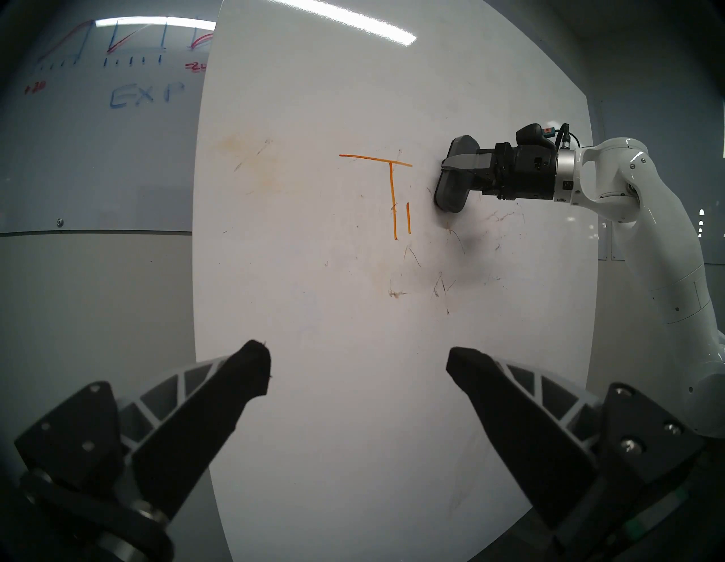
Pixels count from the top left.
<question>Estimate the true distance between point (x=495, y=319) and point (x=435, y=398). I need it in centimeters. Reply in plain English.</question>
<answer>About 20.9 cm.</answer>
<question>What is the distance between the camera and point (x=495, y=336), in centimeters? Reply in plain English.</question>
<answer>The depth is 55.8 cm.</answer>
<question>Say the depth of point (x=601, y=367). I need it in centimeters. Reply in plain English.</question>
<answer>163.8 cm, roughly.</answer>
